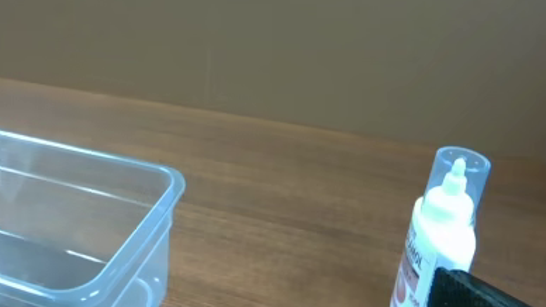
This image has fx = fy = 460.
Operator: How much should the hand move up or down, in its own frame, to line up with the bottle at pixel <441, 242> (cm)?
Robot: down by 10.4 centimetres
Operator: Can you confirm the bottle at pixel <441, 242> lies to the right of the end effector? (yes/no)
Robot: yes
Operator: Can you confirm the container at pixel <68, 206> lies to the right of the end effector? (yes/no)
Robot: no
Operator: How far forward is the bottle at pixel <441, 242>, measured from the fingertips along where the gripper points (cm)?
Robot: 14.2 centimetres
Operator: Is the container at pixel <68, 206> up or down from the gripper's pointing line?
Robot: down
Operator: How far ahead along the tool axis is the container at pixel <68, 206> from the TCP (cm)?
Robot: 22.3 centimetres
